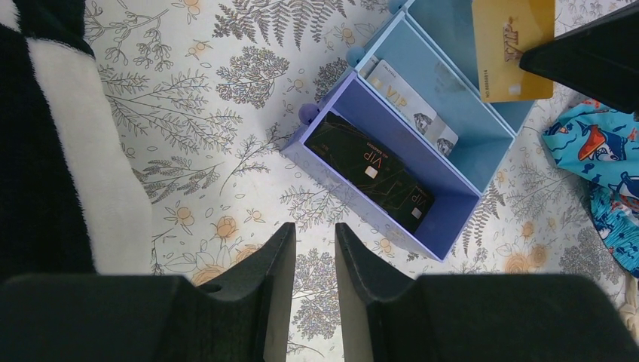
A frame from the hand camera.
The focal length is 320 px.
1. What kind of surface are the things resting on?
A white cloth with a floral print
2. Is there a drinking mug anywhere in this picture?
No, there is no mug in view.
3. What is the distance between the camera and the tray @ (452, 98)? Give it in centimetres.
32.3 cm.
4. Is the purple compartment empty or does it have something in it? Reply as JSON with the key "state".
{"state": "has something in it"}
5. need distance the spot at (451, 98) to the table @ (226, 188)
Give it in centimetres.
23.7 cm.
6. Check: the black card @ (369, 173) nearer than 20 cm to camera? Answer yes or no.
No.
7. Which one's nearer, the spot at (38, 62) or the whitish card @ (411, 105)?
The spot at (38, 62).
